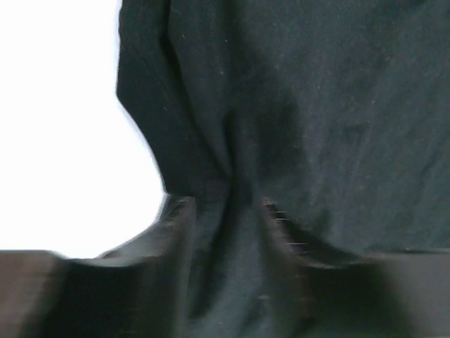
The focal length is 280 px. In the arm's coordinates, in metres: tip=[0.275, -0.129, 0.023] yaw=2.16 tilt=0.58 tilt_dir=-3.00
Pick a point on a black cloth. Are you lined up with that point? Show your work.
Black cloth: at (306, 105)
Where the gripper would land: (217, 192)
Gap right in the image ≈ 0.055 m
Gap up in the image ≈ 0.048 m
Image right, in the arm's axes = (cos(yaw), sin(yaw)) = (cos(2.16), sin(2.16)) = (-0.556, 0.831)
Image up, in the arm's axes = (-sin(yaw), cos(yaw)) = (-0.831, -0.556)
Move = gap right · image right + gap up · image up = 0.055 · (-0.556, 0.831) + 0.048 · (-0.831, -0.556) = (-0.070, 0.019) m
New position = tip + move = (0.275, -0.129) + (-0.070, 0.019) = (0.205, -0.110) m
Distance to move = √((-0.070)² + 0.019²) = 0.073 m
Lined up (within 0.02 m)? 0.073 ≥ 0.02, so no
